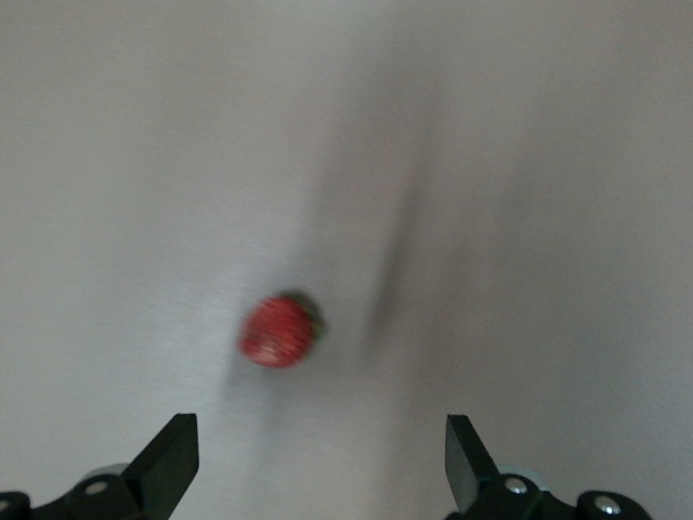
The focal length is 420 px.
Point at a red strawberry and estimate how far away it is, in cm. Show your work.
Location: (277, 335)
Endpoints: (253, 361), (302, 307)
Size in the image = sqrt((302 - 253)**2 + (361 - 307)**2) = 73 px
True size ~ 3.2 cm
Distance from the camera = focal length * true size / size in the image = 420 * 3.2 / 73 = 18.4 cm
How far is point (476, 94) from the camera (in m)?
0.203
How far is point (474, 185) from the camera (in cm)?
20.4
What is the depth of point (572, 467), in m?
0.207
